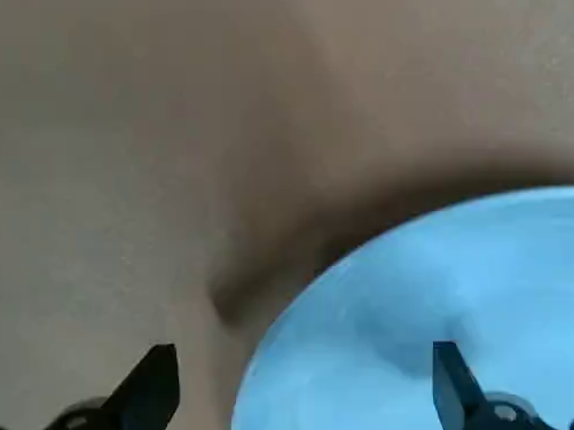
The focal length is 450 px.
wrist camera: gripper needs up or down to point at the blue IKEA plate located at [563, 289]? Answer: up
Which way must you shift to be aligned with the blue IKEA plate located at [563, 289]: left or right? Answer: right
